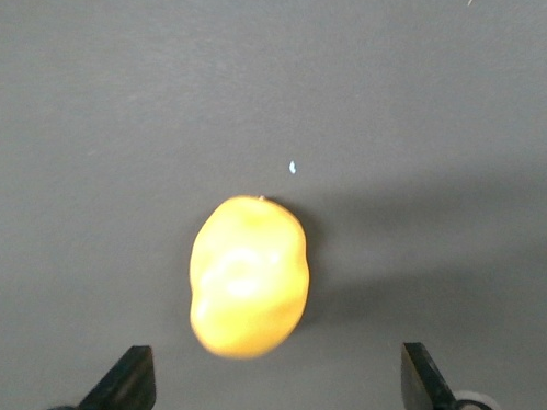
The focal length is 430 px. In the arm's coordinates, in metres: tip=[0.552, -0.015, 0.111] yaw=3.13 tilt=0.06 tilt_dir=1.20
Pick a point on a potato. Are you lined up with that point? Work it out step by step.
Potato: pixel (249, 276)
Spot straight below the gripper: (290, 304)
Error right in the image ≈ -0.022 m
Error up in the image ≈ 0.018 m
Image right, in the arm's axes = (cos(yaw), sin(yaw)) = (cos(3.13), sin(3.13)) = (-1.000, 0.012)
Image up, in the arm's axes = (-sin(yaw), cos(yaw)) = (-0.012, -1.000)
Move = error right × image right + error up × image up = -0.022 × (-1.000, 0.012) + 0.018 × (-0.012, -1.000) = (0.022, -0.018) m
Target = tip + move = (0.552, -0.015) + (0.022, -0.018) = (0.574, -0.033) m
Distance to move = √(0.022² + (-0.018)²) = 0.028 m
Lined up (within 0.02 m)? 0.028 ≥ 0.02, so no
